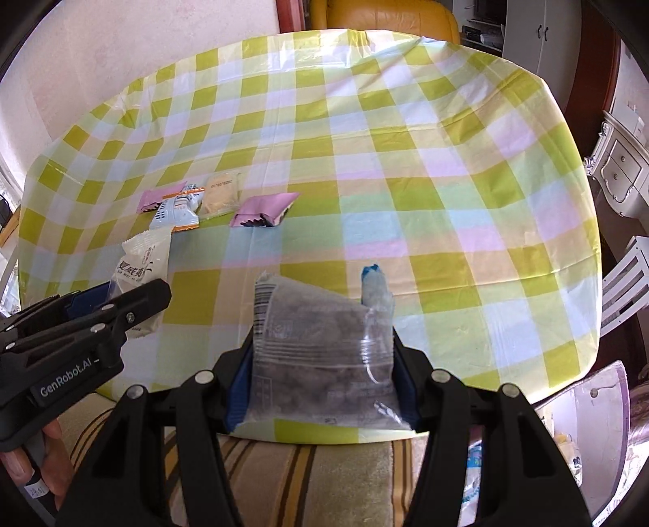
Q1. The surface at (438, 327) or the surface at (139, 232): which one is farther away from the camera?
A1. Comparing the surface at (438, 327) with the surface at (139, 232), the object at greater depth is the surface at (139, 232).

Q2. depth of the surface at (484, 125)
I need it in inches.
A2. In camera coordinates, the surface at (484, 125) has a depth of 9.7 inches.

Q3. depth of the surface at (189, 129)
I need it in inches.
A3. The camera is separated from the surface at (189, 129) by 15.5 inches.

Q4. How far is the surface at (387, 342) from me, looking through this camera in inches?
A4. The distance between the camera and the surface at (387, 342) comes out to 3.4 inches.

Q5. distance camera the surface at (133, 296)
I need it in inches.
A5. The surface at (133, 296) sits 4.0 inches from the camera.

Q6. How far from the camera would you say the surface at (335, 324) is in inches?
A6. The surface at (335, 324) is at a depth of 3.4 inches.

